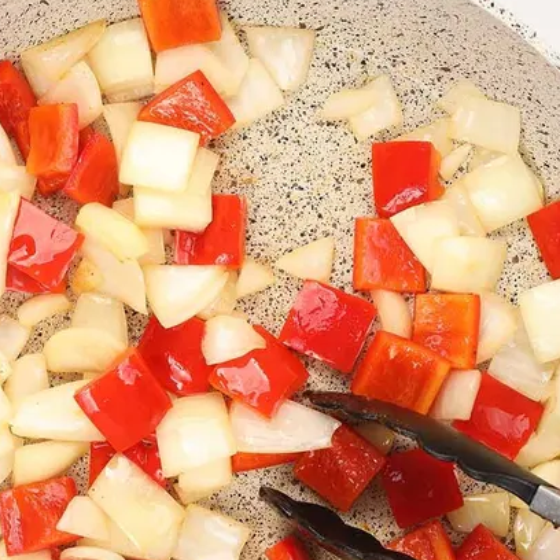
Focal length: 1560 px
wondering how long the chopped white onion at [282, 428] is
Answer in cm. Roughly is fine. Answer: about 3 centimeters
